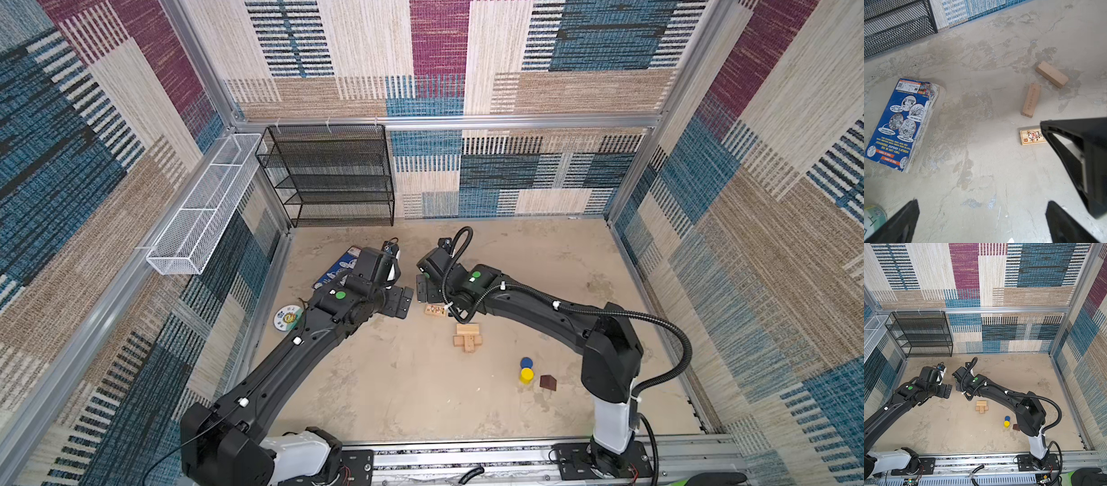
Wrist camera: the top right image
In this wrist-cam shot, is the book at pixel 903,124 right of the fingers? True or false? false
gripper pushed 40 centimetres where it points... still short of the printed block at pixel 1032,136? True or false? false
In the approach direction, what's the distance between the fingertips and the book at pixel 903,124, in centimetres? Round it. approx. 21 centimetres
